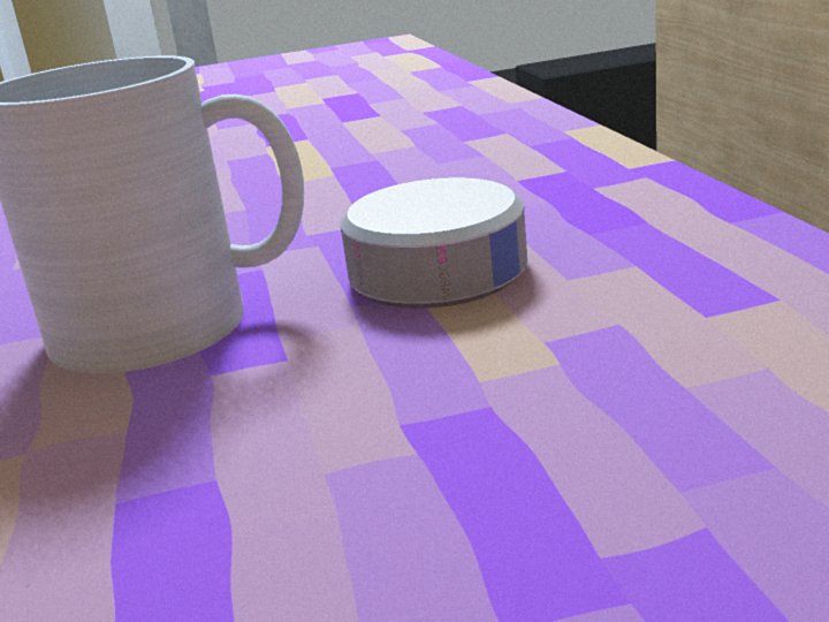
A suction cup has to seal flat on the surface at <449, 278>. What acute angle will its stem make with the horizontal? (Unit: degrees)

around 0 degrees

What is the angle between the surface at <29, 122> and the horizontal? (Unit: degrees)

around 90 degrees

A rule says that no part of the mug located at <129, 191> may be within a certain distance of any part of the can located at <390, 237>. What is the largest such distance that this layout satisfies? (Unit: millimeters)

around 19 mm

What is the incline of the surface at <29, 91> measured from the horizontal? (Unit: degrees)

around 90 degrees

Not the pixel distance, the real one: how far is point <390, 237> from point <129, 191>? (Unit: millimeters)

around 108 mm

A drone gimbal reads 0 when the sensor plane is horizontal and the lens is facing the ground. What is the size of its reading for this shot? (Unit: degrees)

around 66 degrees

